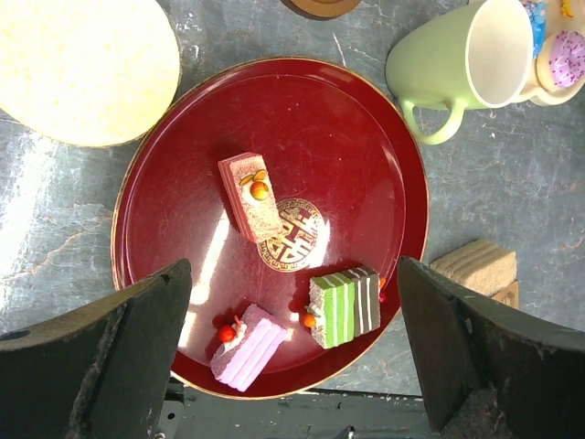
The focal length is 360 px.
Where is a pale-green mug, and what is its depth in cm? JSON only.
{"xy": [458, 75], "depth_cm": 26.9}
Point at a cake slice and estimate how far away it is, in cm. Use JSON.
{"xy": [239, 361], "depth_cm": 30.2}
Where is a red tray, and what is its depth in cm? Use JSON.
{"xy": [335, 145], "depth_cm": 33.7}
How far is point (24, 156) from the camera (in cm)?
23.1
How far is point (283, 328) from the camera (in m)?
0.317
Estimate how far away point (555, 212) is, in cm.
55.4
